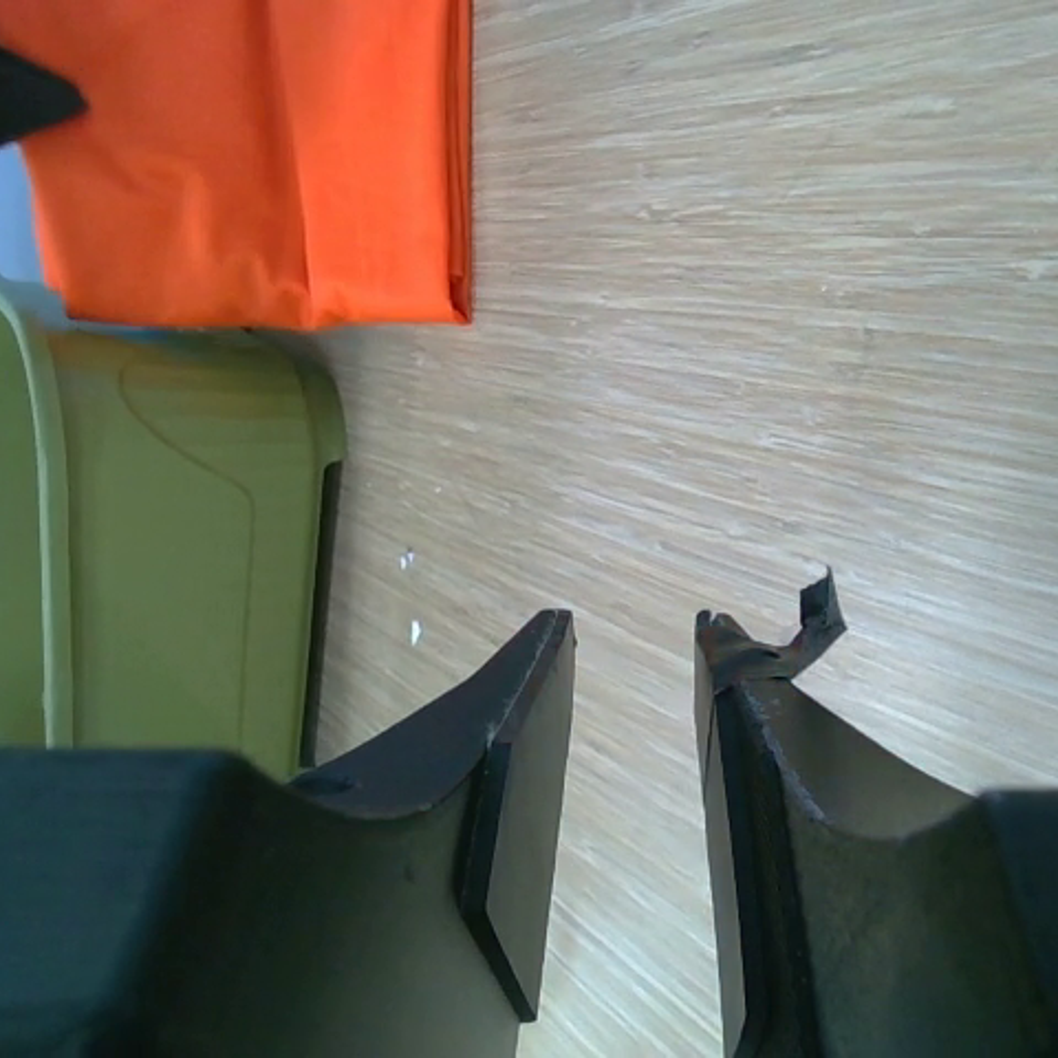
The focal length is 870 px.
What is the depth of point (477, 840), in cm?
7.0
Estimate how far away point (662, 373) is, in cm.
34.5
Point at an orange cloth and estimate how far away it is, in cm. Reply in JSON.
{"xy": [263, 170], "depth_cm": 45.1}
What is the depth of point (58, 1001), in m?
0.029
